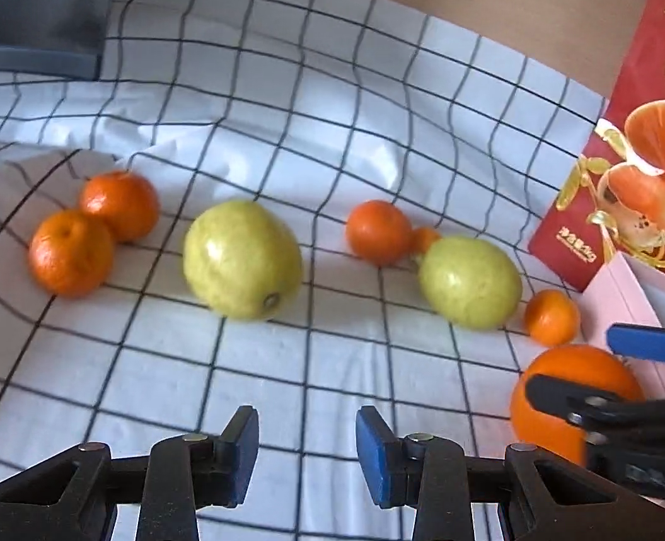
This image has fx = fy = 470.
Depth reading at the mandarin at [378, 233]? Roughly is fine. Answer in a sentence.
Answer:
Seen from the camera, the mandarin at [378, 233] lies at a depth of 309 millimetres.
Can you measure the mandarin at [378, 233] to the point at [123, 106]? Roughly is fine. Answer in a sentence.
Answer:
The mandarin at [378, 233] and the point at [123, 106] sit about 210 millimetres from each other.
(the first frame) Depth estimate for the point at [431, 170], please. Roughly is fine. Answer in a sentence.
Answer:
The depth at the point at [431, 170] is 360 millimetres.
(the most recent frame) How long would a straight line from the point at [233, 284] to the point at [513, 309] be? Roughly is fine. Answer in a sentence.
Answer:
Taking depth into account, the point at [233, 284] and the point at [513, 309] are 171 millimetres apart.
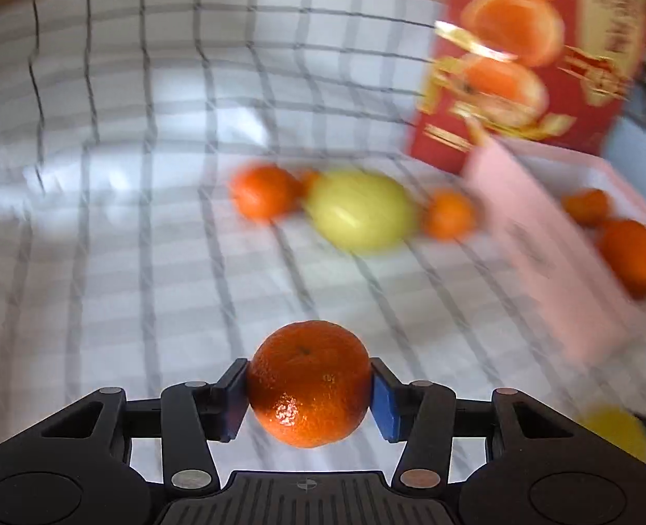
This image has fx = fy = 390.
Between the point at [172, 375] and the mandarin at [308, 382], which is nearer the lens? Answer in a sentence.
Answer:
Looking at the mandarin at [308, 382] and the point at [172, 375], what sits nearer the lens is the mandarin at [308, 382].
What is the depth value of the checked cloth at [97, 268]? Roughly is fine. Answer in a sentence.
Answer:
From the viewpoint of this photo, the checked cloth at [97, 268] is 225 millimetres away.
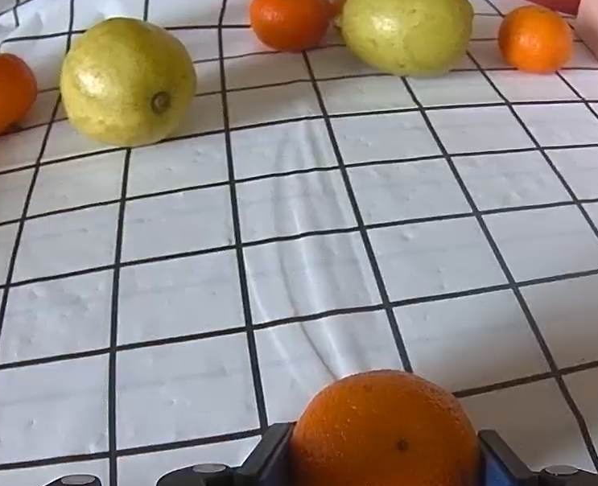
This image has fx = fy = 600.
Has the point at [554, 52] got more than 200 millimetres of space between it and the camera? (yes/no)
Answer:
yes
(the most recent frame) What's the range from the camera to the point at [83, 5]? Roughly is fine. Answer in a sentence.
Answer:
Measured from the camera, the point at [83, 5] is 332 millimetres away.
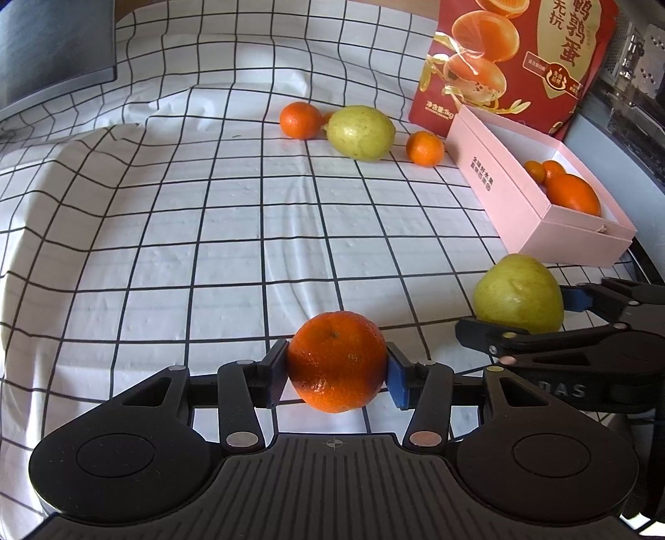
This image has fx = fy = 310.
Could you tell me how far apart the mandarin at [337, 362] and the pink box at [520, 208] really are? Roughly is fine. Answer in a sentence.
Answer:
From the mandarin at [337, 362] to the pink box at [520, 208] it is 221 millimetres.
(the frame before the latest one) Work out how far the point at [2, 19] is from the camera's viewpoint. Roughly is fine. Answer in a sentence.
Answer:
The point at [2, 19] sits 337 millimetres from the camera.
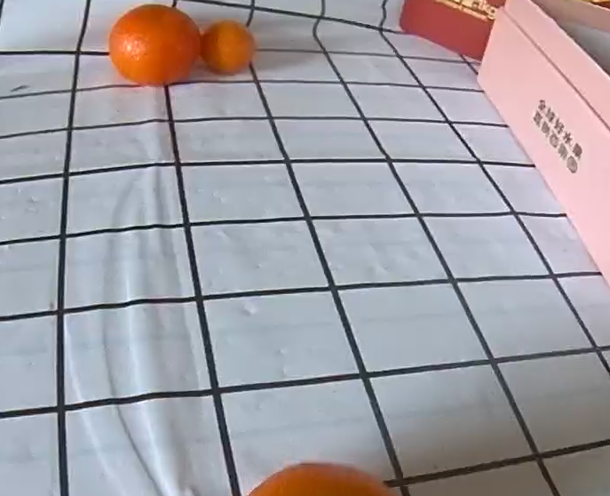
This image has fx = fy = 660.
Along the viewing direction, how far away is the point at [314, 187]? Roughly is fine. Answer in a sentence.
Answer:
The photo places the point at [314, 187] at a depth of 280 millimetres.
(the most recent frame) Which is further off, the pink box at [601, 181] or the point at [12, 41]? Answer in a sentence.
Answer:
Of the pink box at [601, 181] and the point at [12, 41], the camera is farther from the point at [12, 41].
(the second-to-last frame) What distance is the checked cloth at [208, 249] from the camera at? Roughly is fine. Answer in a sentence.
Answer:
The checked cloth at [208, 249] is at a depth of 206 millimetres.
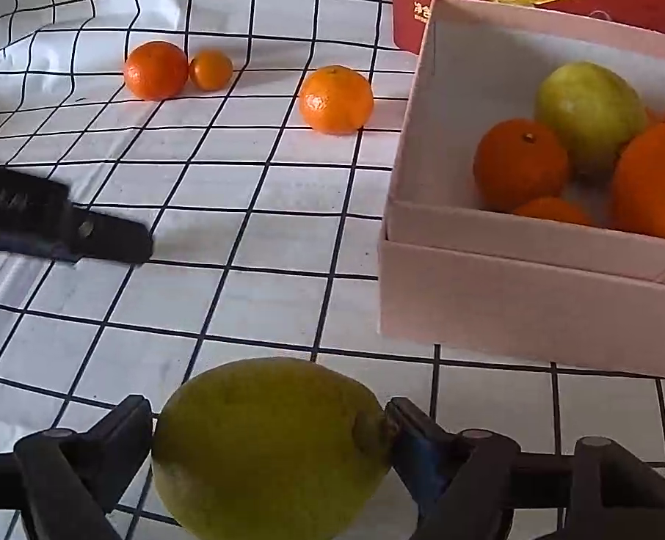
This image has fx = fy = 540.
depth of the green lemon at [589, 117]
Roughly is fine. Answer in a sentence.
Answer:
The camera is separated from the green lemon at [589, 117] by 236 millimetres.
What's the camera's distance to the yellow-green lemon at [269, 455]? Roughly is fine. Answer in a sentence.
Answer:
The distance between the lens and the yellow-green lemon at [269, 455] is 110 millimetres.
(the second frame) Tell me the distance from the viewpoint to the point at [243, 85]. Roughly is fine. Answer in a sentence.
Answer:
The distance between the lens and the point at [243, 85] is 277 millimetres.
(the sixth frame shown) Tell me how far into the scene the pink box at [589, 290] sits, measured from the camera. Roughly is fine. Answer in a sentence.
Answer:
Seen from the camera, the pink box at [589, 290] lies at a depth of 169 millimetres.
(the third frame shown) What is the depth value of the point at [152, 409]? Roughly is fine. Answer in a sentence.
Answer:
The point at [152, 409] has a depth from the camera of 178 millimetres.
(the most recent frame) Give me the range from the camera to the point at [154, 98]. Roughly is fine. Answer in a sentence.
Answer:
The point at [154, 98] appears at a camera distance of 353 millimetres.
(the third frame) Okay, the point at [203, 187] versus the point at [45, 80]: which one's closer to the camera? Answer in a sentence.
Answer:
The point at [203, 187] and the point at [45, 80] differ in depth, and the closer of them is the point at [203, 187].
